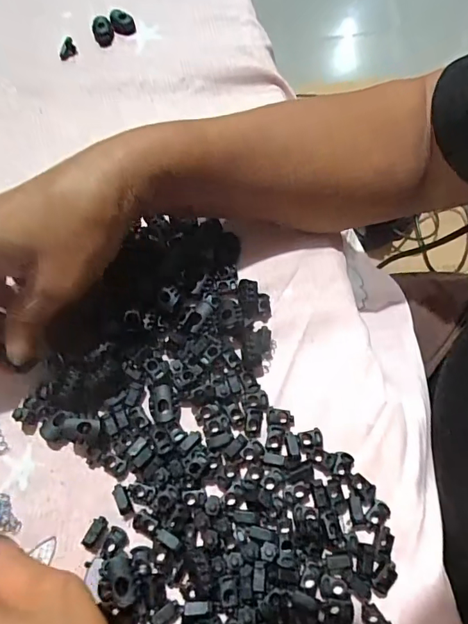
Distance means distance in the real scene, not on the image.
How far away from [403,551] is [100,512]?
0.535 ft

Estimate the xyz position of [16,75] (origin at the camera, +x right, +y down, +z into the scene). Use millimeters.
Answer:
(-176, -191, 374)

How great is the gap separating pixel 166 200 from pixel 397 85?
0.17m

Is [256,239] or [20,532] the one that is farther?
[256,239]

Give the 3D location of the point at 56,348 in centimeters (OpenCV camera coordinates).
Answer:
(-10.9, 2.3, 28.5)

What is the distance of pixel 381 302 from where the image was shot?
1.235 feet

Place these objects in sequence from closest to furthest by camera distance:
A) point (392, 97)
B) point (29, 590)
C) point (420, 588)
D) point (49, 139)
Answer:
point (29, 590), point (420, 588), point (392, 97), point (49, 139)

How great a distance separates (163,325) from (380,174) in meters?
0.17

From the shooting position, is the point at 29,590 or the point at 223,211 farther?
the point at 223,211

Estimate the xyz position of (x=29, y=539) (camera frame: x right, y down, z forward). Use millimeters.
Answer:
(-111, 123, 251)

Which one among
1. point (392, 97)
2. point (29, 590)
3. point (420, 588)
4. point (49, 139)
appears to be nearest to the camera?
point (29, 590)

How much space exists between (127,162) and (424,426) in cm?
23.2

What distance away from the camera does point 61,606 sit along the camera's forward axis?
187 mm

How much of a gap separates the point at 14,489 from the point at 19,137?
0.852ft

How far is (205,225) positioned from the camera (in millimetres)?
307

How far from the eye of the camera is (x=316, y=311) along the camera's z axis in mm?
297

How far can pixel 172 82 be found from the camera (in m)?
0.37

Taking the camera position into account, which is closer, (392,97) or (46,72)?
(392,97)

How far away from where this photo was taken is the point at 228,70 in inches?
14.67

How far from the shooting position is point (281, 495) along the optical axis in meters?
0.26

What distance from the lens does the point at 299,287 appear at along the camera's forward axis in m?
0.31

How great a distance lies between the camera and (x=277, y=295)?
30.3cm

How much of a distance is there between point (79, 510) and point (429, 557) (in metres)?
0.19
